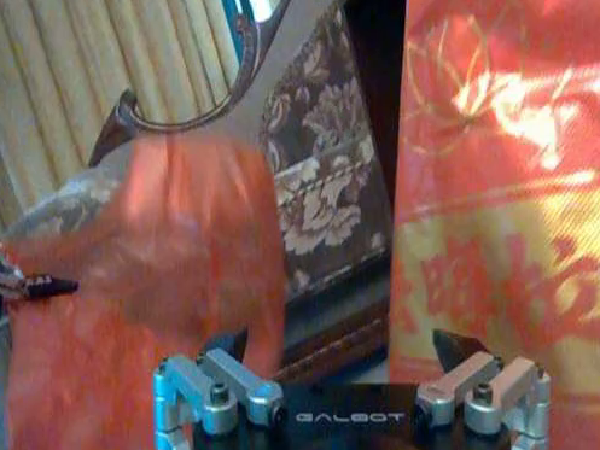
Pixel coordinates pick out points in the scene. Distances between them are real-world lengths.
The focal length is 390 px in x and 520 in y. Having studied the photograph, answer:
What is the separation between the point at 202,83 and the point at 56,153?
2.958 ft

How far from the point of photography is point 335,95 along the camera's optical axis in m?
1.497

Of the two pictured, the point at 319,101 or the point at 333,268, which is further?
the point at 319,101

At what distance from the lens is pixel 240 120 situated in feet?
5.829

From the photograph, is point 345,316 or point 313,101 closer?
point 345,316

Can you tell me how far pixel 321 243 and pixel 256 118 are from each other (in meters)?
0.958

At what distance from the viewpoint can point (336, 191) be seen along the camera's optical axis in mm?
910

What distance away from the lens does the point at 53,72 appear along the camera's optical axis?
88.42 inches

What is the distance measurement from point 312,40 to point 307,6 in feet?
0.948

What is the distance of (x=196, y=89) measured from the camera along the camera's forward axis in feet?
7.740

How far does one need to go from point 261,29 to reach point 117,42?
958mm

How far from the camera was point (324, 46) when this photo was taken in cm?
154.7

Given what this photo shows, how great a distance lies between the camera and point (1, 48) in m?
2.186

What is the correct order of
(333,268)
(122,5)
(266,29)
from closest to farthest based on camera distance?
1. (333,268)
2. (266,29)
3. (122,5)

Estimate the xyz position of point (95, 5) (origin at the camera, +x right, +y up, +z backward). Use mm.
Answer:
(-1143, 926, -2217)

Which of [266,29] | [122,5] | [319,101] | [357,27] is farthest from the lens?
[122,5]

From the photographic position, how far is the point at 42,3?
7.165 ft

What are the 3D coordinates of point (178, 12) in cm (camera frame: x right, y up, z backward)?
(-70.0, 91.9, -226.2)

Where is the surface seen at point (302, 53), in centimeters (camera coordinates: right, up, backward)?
(1.1, 51.9, -157.0)

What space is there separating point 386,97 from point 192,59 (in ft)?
6.515

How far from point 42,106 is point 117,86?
1.367 feet

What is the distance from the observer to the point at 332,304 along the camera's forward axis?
3.336 ft

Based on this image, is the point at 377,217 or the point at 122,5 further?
the point at 122,5
